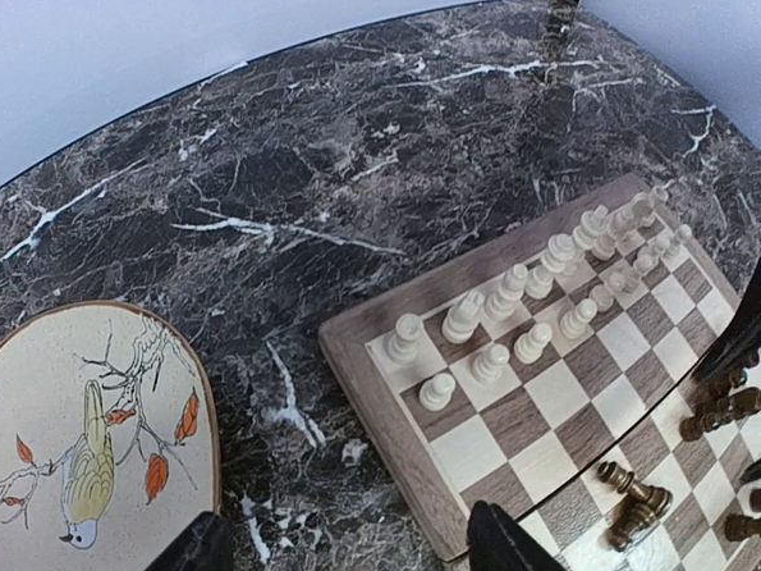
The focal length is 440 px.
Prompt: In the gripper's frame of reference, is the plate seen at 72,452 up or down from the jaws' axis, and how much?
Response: Down 3.5 inches

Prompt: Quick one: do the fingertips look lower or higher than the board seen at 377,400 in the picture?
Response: Lower

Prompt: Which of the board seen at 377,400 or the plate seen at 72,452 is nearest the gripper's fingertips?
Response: The board

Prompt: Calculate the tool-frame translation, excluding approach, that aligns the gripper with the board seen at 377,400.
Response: Right 0.6 inches, down 2.0 inches

